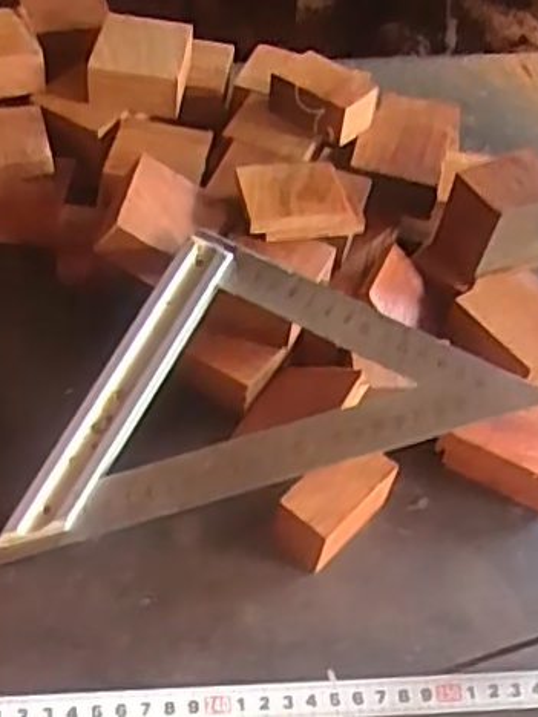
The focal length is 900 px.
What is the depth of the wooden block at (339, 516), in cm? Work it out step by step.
Edge pixels: (384, 454), (286, 555)
Actual size: about 6.5 cm
Size in pixels = sqrt((384 - 286)^2 + (555 - 454)^2) = 141 px
Distance = focal length * actual size / size in pixels = 900 * 6.5 / 141 = 41.5 cm
